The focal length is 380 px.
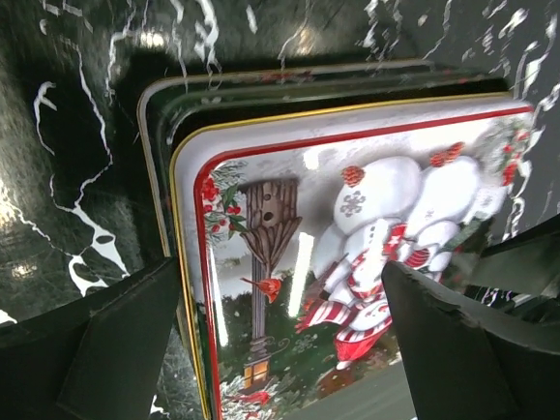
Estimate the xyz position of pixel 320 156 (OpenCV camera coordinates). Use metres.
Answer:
(0.014, -0.018, 0.129)

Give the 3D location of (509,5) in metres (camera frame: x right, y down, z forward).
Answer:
(0.144, -0.128, 0.235)

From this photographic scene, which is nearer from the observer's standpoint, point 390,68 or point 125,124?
point 125,124

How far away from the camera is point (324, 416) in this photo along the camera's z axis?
1.116 ft

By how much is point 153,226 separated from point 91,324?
0.360 ft

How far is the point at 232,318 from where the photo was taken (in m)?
0.148

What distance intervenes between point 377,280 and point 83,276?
0.467 feet

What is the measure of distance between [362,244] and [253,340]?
0.062 meters

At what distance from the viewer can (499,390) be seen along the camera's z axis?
7.0 centimetres

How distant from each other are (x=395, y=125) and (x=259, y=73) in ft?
0.254

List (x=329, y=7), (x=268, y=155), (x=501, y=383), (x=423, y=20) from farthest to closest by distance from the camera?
(x=423, y=20) > (x=329, y=7) > (x=268, y=155) > (x=501, y=383)

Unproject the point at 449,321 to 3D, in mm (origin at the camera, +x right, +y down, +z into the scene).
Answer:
(42, 28, 92)

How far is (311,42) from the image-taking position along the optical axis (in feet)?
0.611

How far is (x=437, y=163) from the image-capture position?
0.156 m

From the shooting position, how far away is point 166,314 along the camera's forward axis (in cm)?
13.3

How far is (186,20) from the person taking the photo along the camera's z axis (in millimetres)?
158

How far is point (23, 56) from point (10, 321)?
0.119 metres

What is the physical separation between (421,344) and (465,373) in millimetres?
28

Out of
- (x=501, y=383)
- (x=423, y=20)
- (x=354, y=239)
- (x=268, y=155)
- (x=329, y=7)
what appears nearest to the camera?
(x=501, y=383)

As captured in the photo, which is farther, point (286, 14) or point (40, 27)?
point (286, 14)

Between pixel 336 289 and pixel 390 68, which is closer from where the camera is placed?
pixel 336 289

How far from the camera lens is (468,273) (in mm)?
219

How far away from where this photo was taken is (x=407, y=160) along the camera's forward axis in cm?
14.8
